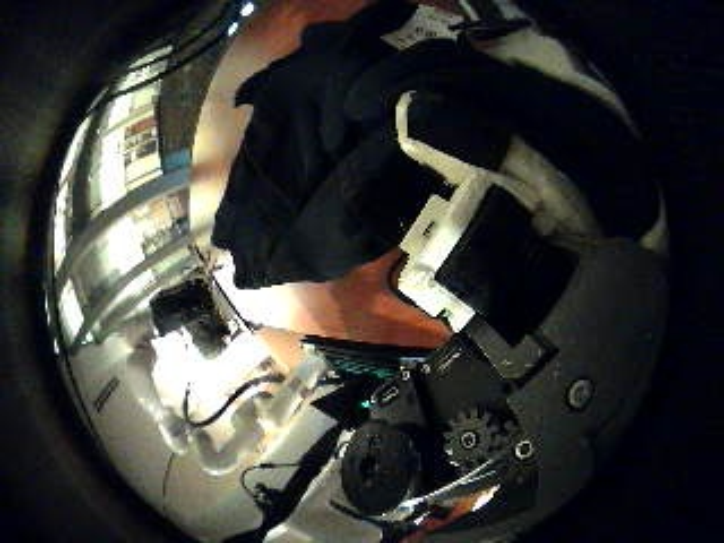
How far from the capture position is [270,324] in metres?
0.57

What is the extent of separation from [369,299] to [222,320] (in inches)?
14.36

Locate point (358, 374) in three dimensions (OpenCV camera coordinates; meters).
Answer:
(0.010, 0.365, 0.521)

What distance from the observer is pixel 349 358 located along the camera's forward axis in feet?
1.60

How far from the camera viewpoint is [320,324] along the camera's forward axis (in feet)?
1.13

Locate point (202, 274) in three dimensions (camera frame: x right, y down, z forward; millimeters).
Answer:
(-349, 17, 305)

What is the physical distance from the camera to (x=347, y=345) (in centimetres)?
48.6

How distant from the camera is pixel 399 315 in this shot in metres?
0.21

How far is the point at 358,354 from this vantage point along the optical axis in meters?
0.44

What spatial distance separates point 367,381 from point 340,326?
35.5 cm

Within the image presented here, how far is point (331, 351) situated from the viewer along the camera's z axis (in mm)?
525

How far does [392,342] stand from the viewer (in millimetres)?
250

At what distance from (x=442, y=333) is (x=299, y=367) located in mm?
565

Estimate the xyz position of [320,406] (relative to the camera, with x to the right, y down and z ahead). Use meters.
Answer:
(-0.129, 0.503, 0.502)

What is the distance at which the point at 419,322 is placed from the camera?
0.658ft

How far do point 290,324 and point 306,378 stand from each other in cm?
25.2
